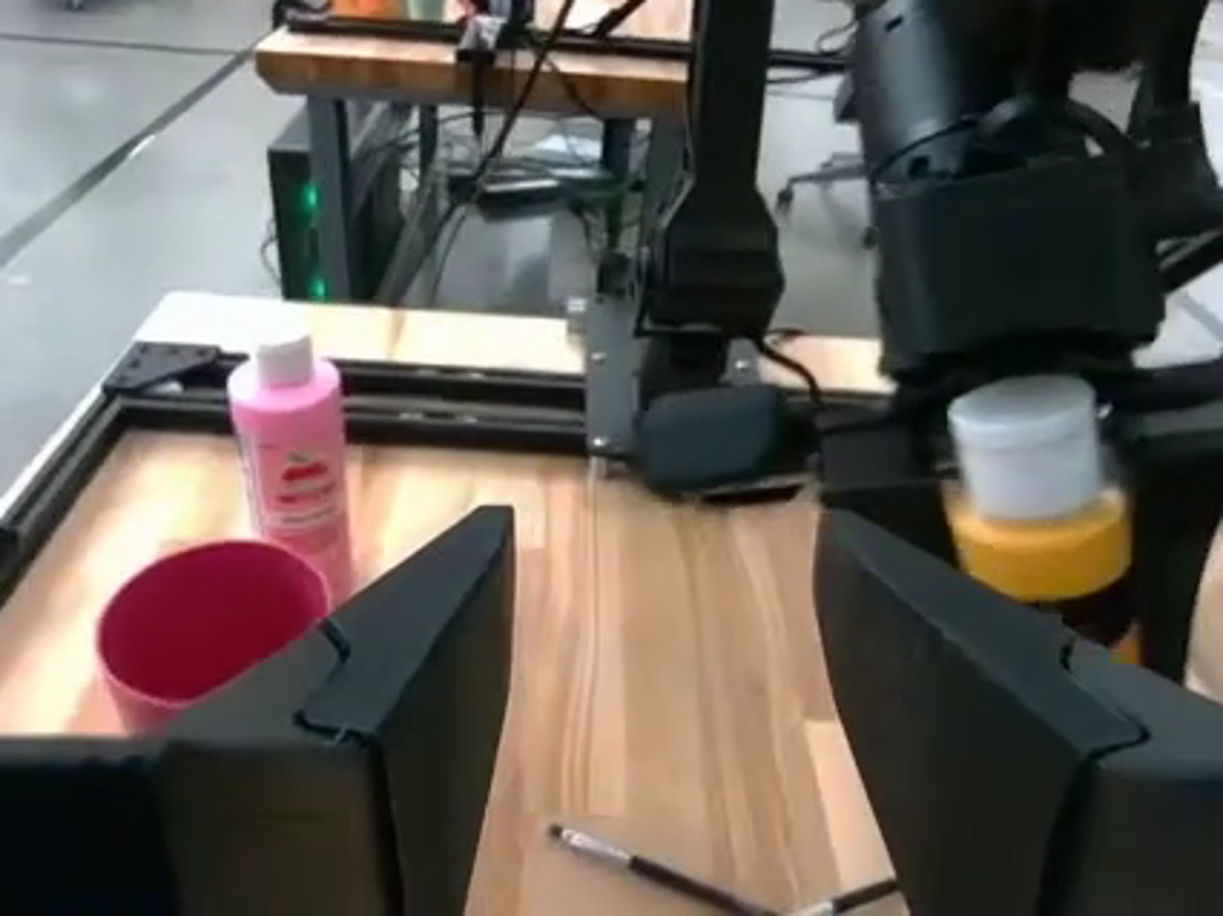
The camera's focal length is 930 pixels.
To keep the yellow bottle at 1034,509 in the shot while discarding one half, left or right, which half goes?
Answer: Left
Would the white cap at 1023,423 get closer to the centre if the camera's view shifted right?
Answer: Yes
If this image were displayed mirrored, would the yellow bottle at 1034,509 show up on the right or left half?
Answer: Left
